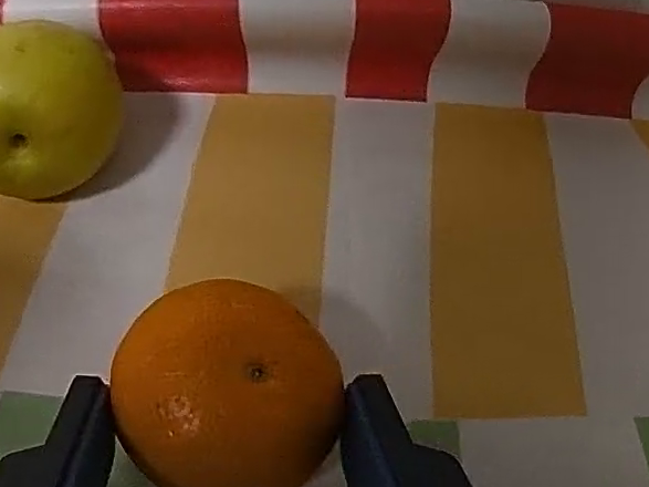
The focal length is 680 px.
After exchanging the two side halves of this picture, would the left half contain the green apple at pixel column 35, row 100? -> no
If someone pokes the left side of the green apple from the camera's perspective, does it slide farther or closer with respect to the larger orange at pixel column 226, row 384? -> closer
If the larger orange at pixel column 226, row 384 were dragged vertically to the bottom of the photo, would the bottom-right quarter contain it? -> no
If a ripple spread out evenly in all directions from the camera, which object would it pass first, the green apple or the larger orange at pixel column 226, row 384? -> the larger orange
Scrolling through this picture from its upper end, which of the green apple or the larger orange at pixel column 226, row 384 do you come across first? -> the green apple
